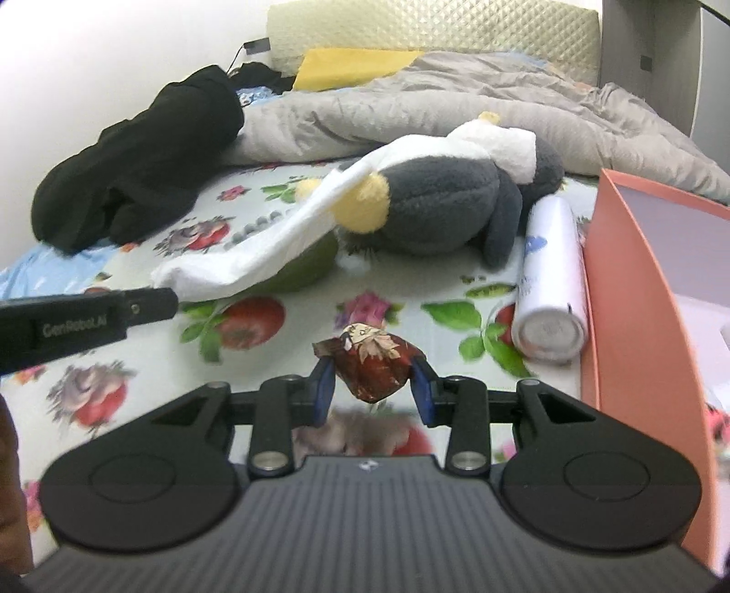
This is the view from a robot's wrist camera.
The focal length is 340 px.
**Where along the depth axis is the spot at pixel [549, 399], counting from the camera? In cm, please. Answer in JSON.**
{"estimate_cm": 8.6}

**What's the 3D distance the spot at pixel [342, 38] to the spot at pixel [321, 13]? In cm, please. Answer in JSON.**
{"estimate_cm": 19.8}

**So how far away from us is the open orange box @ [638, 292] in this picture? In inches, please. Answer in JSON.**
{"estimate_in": 5.8}

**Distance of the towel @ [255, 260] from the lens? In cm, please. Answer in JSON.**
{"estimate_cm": 20.1}

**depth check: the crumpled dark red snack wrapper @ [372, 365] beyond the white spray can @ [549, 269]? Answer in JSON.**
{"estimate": false}

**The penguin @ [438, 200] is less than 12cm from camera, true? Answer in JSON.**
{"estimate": false}

